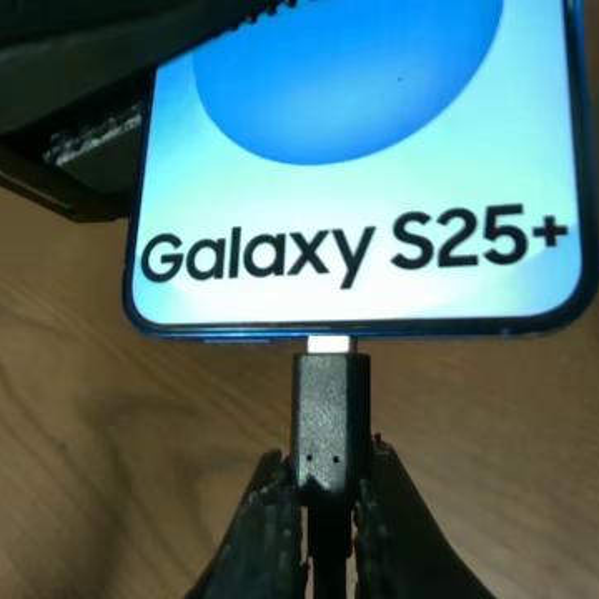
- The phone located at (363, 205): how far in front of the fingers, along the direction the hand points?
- Approximately 1.0 cm.
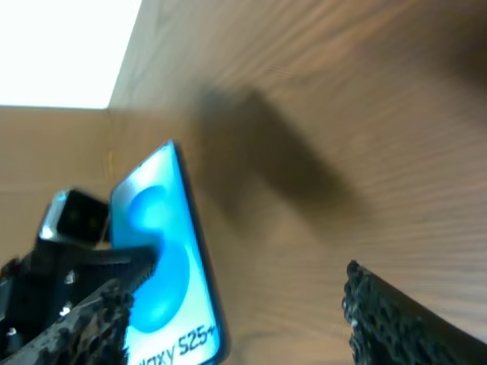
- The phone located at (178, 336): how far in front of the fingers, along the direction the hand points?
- Approximately 5.1 cm.
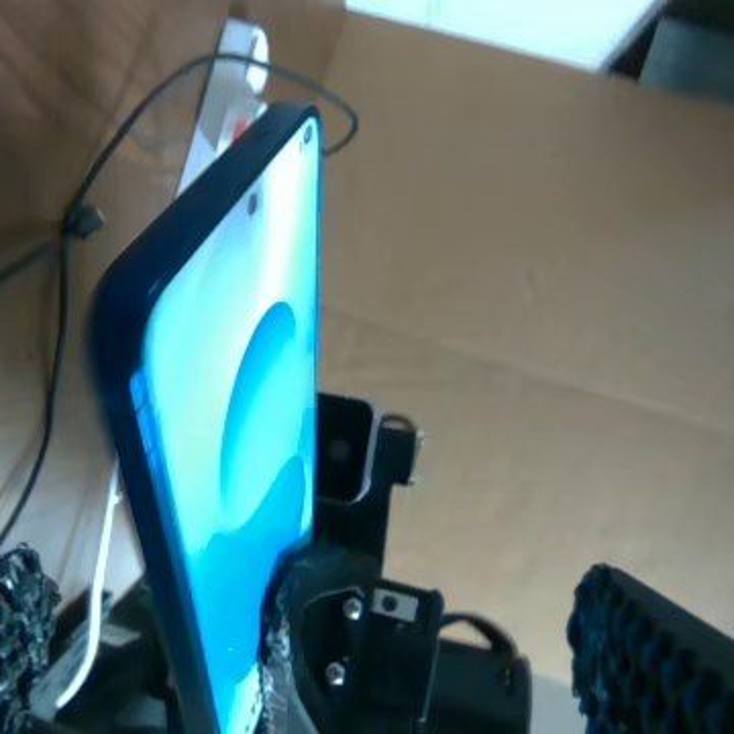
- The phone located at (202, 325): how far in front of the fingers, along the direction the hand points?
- Approximately 1.3 cm.
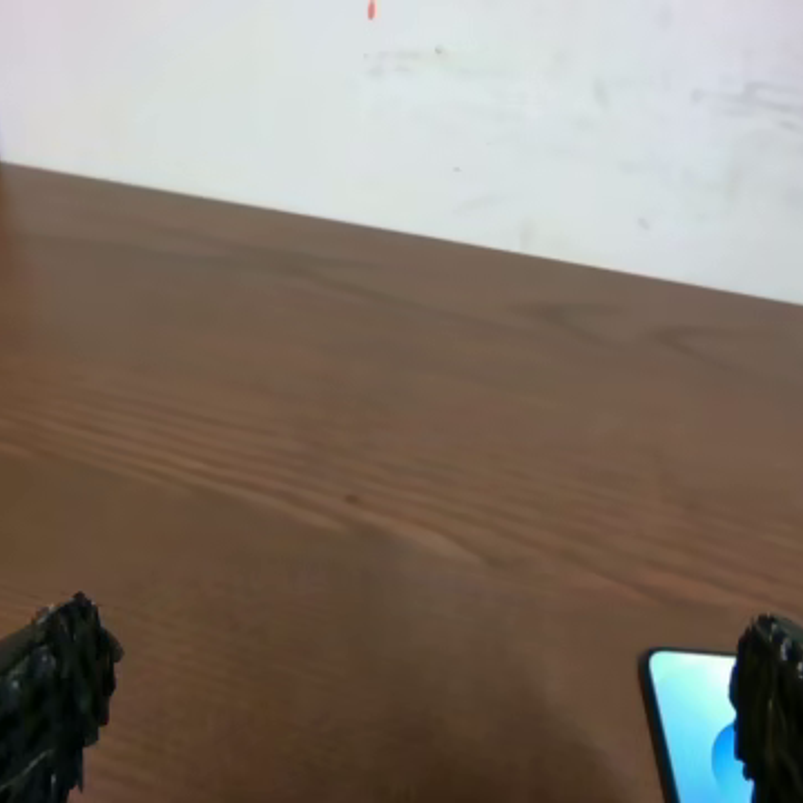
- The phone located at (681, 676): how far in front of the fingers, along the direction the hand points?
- Approximately 13.0 cm.
